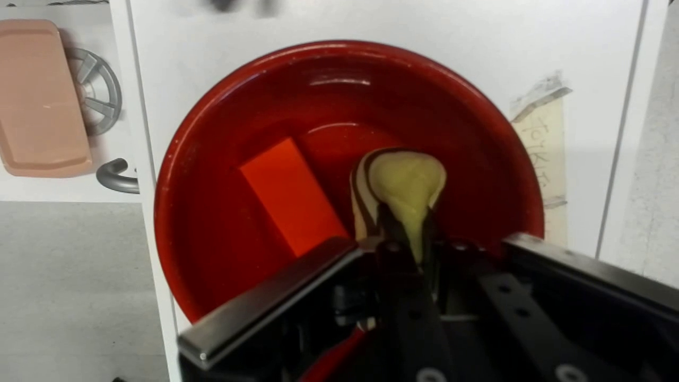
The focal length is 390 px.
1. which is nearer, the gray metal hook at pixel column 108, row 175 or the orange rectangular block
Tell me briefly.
The orange rectangular block is in front.
